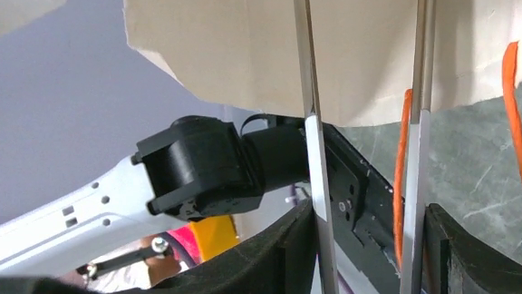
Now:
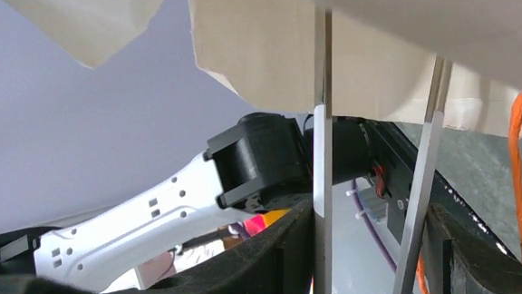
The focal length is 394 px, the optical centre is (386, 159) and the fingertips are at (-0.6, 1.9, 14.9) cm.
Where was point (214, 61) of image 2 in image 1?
[148, 39]
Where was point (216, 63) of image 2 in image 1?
[150, 41]
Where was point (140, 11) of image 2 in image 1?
out of view
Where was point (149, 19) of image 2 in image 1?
out of view
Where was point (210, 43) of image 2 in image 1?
[145, 22]
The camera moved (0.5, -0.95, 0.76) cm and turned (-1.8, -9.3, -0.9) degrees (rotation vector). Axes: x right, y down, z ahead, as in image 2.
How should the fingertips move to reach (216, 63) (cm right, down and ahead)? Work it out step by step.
Match in image 1: (150, 41)
Lens distortion: too large to triangulate
Depth by eye ~ 15.3 cm
Right of the camera = (x - centre x) * depth / focal length = (216 - 386) * 15.3 / 394 = -6.6 cm
Down from the camera = (y - centre y) * depth / focal length = (63 - 159) * 15.3 / 394 = -3.7 cm
From the fingertips = (right, down, depth) - fingertips = (-6.6, -3.7, 15.3) - (-0.6, 1.9, 14.9) = (-6.0, -5.6, 0.4) cm
Between the fingers? no
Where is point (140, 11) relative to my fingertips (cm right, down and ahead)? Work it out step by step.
Match in image 1: out of view, so can't triangulate
Depth by eye ~ 13.6 cm
Right of the camera = (x - centre x) * depth / focal length = (140 - 386) * 13.6 / 394 = -8.5 cm
Down from the camera = (y - centre y) * depth / focal length = (11 - 159) * 13.6 / 394 = -5.1 cm
From the fingertips = (right, down, depth) - fingertips = (-8.5, -5.1, 13.6) - (-0.6, 1.9, 14.9) = (-7.9, -7.0, -1.3) cm
Between the fingers? no
